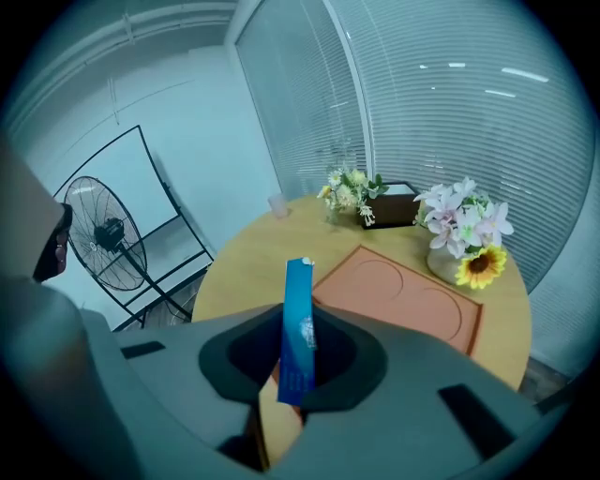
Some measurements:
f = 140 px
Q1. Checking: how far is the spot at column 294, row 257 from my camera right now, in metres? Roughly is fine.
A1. 0.41 m

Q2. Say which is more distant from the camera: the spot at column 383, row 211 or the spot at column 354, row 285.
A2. The spot at column 383, row 211

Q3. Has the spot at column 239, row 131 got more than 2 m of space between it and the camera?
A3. No

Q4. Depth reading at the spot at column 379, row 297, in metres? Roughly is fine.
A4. 0.19 m

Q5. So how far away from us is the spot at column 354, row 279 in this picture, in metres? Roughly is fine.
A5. 0.23 m

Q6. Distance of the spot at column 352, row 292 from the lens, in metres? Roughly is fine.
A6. 0.21 m

